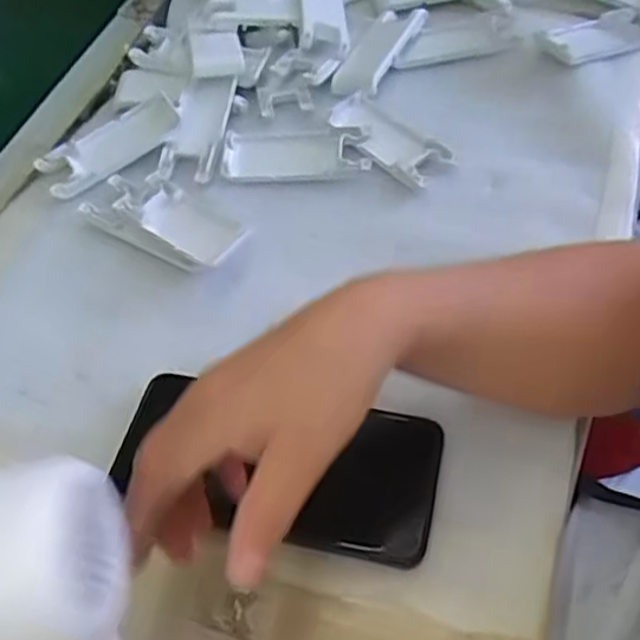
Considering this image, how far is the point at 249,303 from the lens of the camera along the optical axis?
0.464m

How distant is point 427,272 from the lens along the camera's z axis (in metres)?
0.332

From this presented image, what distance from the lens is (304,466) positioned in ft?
0.992

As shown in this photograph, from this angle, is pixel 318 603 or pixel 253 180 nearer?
pixel 318 603

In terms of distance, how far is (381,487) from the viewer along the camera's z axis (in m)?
0.406

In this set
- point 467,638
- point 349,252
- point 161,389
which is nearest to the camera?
point 467,638

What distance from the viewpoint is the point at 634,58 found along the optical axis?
54.6 cm

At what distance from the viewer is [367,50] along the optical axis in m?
0.571

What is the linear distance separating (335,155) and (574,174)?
0.162 meters

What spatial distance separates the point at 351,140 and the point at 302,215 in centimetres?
7.3

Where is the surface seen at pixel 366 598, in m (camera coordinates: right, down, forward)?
(0.022, 0.133, 0.359)

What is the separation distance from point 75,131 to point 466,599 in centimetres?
44.6

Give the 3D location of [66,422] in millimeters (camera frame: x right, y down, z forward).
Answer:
(-144, 59, 430)

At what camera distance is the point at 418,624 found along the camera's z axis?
35.1cm

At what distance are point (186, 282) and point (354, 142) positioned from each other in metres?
0.154

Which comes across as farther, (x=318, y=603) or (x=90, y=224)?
(x=90, y=224)

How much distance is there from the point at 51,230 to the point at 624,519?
0.422 metres

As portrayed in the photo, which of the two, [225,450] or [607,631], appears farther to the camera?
[607,631]

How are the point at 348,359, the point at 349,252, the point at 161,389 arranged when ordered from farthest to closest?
the point at 349,252 → the point at 161,389 → the point at 348,359

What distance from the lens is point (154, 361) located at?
0.443m

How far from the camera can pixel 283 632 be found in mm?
358

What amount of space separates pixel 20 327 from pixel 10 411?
0.189ft

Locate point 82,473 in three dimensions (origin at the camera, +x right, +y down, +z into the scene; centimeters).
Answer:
(-7.2, 4.6, 22.8)
